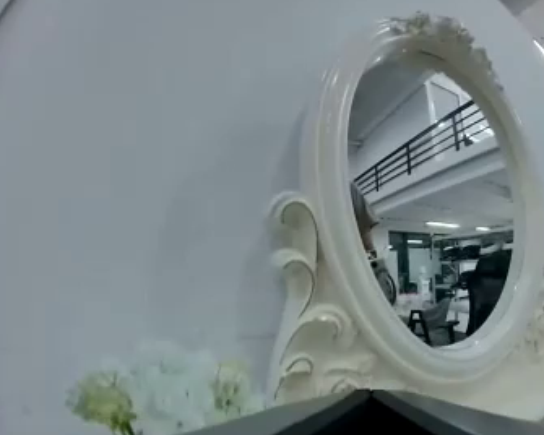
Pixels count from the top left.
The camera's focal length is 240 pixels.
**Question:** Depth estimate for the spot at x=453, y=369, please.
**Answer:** 259 mm

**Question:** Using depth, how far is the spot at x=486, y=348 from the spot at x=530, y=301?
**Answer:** 172 mm

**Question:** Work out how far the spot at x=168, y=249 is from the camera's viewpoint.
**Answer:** 323 mm

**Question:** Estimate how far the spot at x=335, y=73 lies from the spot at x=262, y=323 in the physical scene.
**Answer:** 350 mm

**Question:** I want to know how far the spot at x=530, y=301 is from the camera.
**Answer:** 292 mm

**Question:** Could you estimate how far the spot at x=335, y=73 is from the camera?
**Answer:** 329 mm

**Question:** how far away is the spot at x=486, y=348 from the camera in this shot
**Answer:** 271 mm

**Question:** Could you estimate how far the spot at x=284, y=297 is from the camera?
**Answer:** 306 mm

